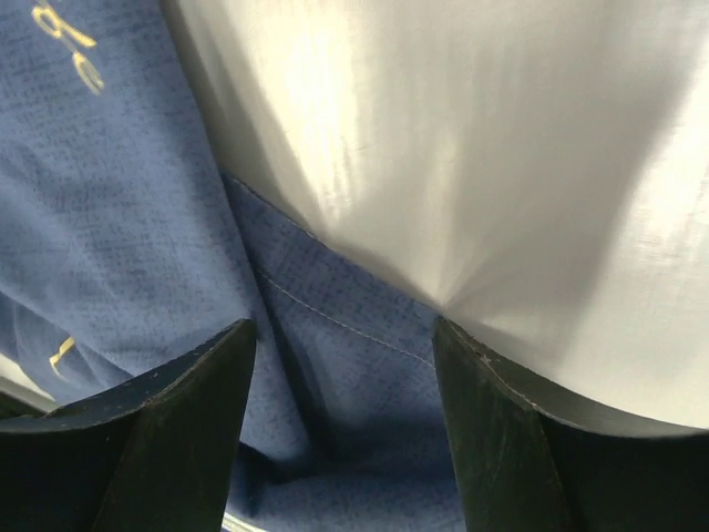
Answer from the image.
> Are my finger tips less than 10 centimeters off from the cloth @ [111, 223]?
yep
